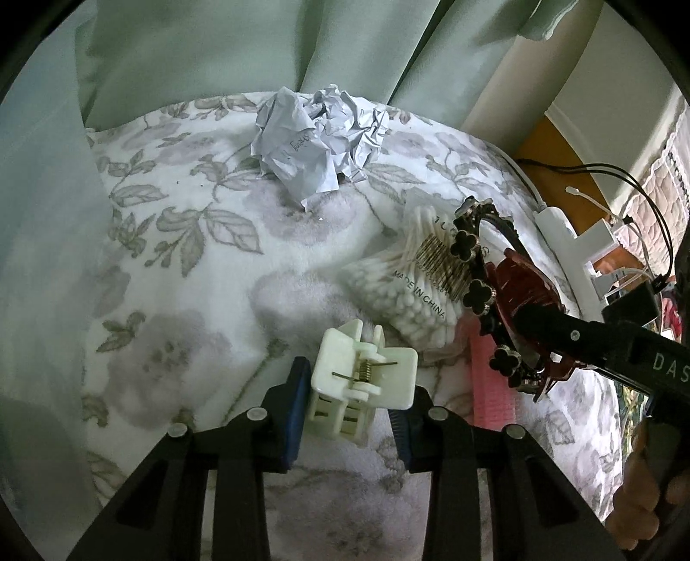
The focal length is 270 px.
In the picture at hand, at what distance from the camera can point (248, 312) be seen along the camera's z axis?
130 millimetres

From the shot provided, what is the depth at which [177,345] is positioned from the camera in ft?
0.373

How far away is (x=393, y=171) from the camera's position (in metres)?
0.211

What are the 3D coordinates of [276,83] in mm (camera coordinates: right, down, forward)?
(-75, -239, 219)

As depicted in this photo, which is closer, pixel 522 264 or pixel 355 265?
pixel 522 264

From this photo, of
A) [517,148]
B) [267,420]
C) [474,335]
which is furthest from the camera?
[517,148]

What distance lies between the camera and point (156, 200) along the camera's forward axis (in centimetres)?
15.0

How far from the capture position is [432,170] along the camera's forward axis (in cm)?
22.9

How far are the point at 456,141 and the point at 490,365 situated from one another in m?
0.306

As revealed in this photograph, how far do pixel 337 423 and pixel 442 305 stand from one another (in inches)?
2.74

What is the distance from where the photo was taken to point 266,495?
9.1 cm

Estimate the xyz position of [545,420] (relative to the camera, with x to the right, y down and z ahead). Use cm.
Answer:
(14.4, 8.8, 13.3)

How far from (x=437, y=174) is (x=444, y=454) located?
9.52 inches

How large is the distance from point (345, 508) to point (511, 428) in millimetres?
84

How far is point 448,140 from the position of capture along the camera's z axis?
0.281m

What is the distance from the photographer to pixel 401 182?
0.675ft

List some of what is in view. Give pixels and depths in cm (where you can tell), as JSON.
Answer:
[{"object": "green curtain", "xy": [259, 48]}, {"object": "floral blanket", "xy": [173, 268], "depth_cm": 13.1}, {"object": "crumpled paper ball", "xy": [315, 143], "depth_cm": 13.1}]

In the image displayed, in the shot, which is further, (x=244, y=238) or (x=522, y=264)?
(x=244, y=238)
